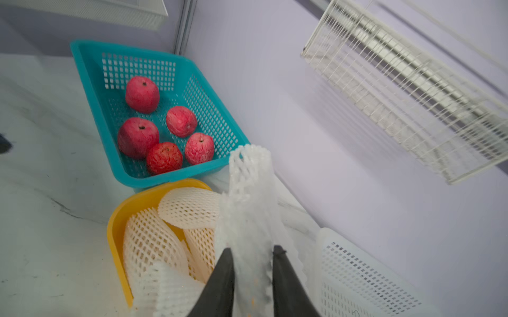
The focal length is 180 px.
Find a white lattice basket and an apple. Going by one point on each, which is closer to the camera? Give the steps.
White lattice basket: pixel (404, 82), depth ≈ 33.0 cm
Apple: pixel (141, 90), depth ≈ 41.0 cm
Depths: 33.0 < 41.0
Closer: white lattice basket
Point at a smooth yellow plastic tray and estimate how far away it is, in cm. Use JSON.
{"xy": [145, 199], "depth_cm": 28.8}
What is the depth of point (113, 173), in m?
0.242
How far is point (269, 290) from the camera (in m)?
0.076
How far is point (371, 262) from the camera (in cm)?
38.6
